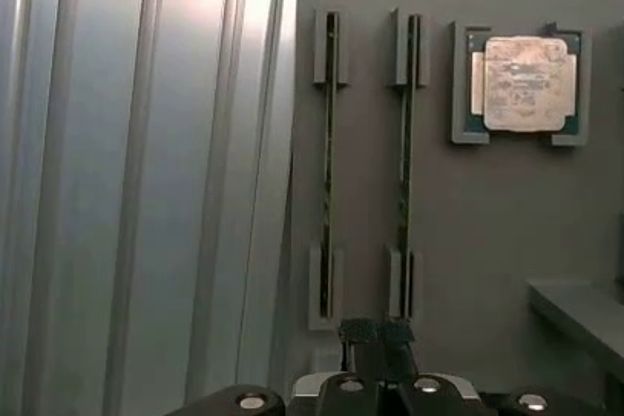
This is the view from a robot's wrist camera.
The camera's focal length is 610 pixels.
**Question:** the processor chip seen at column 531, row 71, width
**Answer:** Around 4.3 cm.

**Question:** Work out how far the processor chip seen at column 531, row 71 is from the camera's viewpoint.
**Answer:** Around 27.7 cm.

